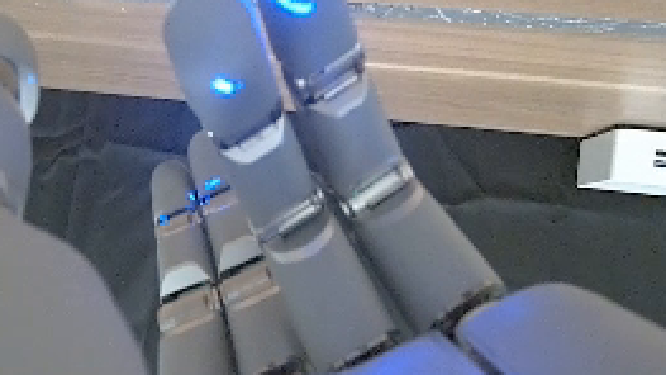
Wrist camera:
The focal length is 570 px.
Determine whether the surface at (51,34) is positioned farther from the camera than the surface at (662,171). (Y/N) N
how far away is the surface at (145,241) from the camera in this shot 0.570 metres
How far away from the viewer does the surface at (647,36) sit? 0.348 metres
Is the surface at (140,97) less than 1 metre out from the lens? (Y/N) Y
